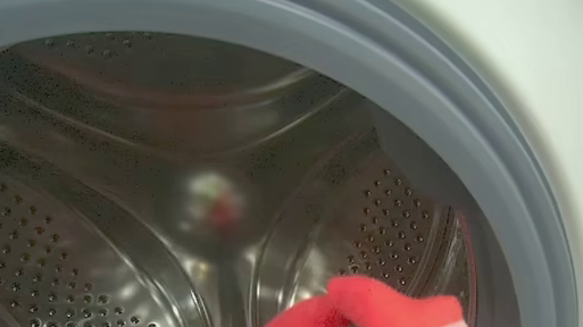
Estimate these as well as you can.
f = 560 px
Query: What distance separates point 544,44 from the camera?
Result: 18 centimetres
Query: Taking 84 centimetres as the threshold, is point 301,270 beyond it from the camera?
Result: no
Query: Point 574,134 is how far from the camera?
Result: 19 centimetres
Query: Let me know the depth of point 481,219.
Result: 21 centimetres
